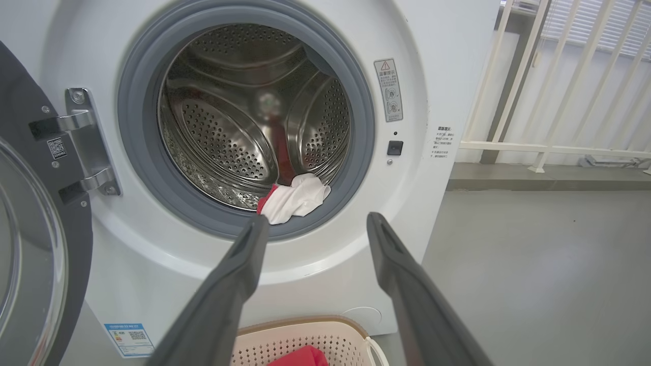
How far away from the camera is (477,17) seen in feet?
0.94

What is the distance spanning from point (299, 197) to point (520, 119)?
170.8 centimetres

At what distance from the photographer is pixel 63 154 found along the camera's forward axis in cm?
25.5

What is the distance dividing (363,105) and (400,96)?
52mm

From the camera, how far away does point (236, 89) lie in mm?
622

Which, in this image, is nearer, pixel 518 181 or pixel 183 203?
pixel 183 203

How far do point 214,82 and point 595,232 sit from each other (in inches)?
64.09

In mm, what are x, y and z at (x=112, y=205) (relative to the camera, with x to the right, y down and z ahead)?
(-304, 14, 342)

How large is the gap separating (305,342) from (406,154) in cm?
40.1

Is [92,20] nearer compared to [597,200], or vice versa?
[92,20]

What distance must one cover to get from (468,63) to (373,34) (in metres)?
0.13

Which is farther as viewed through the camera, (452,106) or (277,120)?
(277,120)

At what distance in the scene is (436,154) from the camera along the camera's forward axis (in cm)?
36.3

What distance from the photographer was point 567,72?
4.366 ft

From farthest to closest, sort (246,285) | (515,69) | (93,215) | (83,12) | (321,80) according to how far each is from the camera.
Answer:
(515,69) > (321,80) > (93,215) > (83,12) > (246,285)

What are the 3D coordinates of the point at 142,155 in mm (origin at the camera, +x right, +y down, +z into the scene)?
(-242, -53, 318)

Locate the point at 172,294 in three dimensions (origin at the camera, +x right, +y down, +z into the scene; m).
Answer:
(-0.258, 0.167, 0.409)

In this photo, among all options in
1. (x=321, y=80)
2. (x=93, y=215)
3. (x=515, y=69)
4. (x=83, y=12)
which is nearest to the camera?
(x=83, y=12)

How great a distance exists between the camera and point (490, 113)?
1.46 meters

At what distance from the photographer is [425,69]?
0.30 metres

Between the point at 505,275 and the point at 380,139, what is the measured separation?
2.493 ft

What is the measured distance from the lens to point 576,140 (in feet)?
4.97

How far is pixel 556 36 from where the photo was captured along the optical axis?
4.075 ft
